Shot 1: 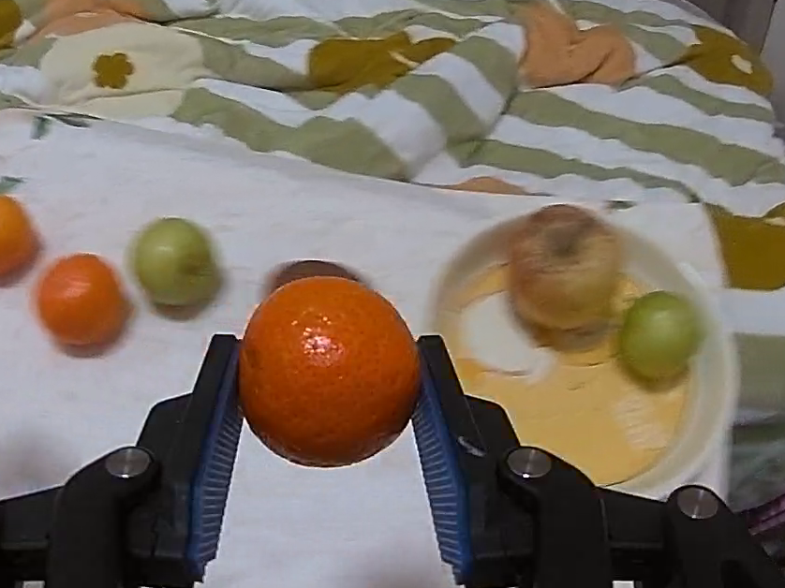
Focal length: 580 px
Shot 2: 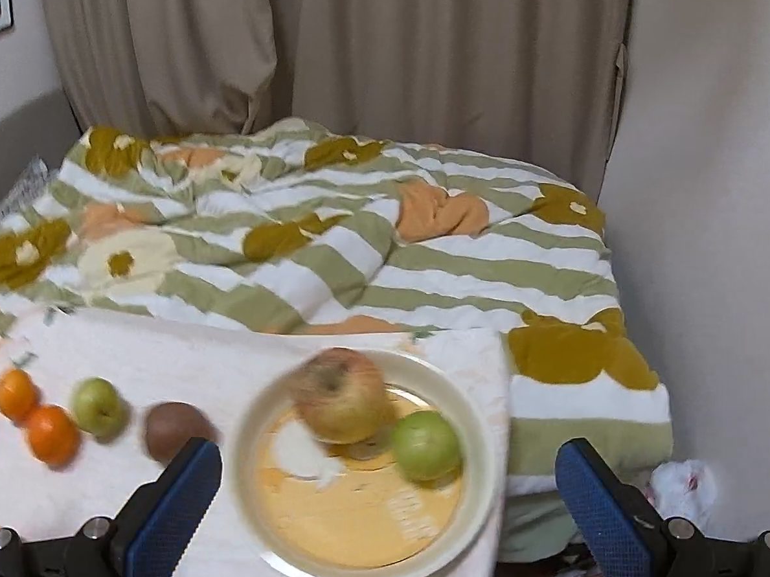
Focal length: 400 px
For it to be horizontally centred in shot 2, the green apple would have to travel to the right.
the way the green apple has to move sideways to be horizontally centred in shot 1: right.
